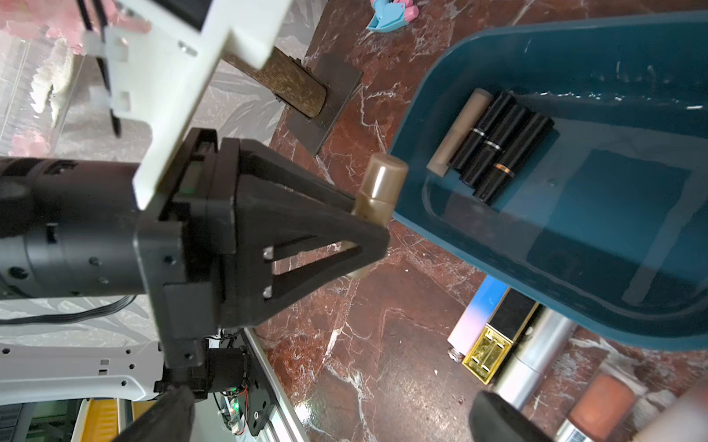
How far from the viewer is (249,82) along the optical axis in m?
0.64

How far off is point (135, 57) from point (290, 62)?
1.334ft

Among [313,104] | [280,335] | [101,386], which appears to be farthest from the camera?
[313,104]

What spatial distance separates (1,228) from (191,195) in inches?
2.63

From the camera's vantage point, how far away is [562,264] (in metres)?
0.24

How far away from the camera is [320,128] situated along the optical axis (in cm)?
51.1

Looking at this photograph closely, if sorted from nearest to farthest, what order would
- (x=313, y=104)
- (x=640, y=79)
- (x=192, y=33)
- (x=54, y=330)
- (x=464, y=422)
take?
1. (x=192, y=33)
2. (x=640, y=79)
3. (x=464, y=422)
4. (x=313, y=104)
5. (x=54, y=330)

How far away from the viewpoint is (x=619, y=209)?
0.23 meters

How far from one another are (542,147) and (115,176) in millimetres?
305

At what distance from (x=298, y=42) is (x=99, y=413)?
0.90m

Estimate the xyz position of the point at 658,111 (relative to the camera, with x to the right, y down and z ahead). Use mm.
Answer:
(210, -70, 229)

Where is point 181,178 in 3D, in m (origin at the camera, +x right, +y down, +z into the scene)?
(-0.067, -0.015, 0.110)

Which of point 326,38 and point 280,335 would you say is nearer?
point 280,335

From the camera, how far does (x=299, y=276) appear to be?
0.14m

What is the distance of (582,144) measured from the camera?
25.4cm

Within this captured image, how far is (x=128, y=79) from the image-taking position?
0.10m

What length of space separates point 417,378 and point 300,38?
2.205 ft

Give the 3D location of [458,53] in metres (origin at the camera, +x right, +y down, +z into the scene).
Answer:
(0.095, -0.144, 0.292)

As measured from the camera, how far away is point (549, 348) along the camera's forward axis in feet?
0.72

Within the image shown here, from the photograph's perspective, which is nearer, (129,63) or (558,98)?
(129,63)

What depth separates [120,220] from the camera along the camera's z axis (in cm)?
10.4

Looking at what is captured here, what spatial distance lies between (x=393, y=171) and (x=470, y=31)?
301 mm

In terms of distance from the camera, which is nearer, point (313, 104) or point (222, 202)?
point (222, 202)
